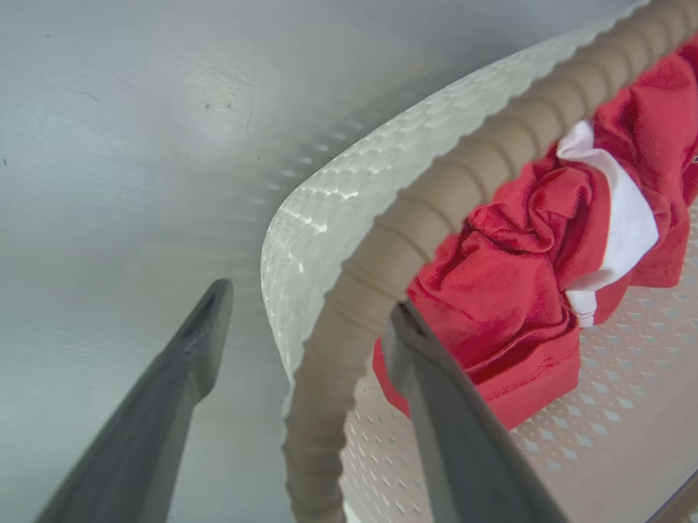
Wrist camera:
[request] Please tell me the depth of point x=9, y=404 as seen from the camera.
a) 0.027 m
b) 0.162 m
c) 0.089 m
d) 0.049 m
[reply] b
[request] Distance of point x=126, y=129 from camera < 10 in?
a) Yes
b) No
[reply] a
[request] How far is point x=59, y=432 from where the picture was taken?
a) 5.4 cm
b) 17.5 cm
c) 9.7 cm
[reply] b
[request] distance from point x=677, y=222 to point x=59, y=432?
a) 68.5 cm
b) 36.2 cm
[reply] b
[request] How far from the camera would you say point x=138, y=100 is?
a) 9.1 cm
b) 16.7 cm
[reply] b
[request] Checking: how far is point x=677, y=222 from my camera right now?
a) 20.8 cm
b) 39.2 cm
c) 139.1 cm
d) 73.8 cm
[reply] a
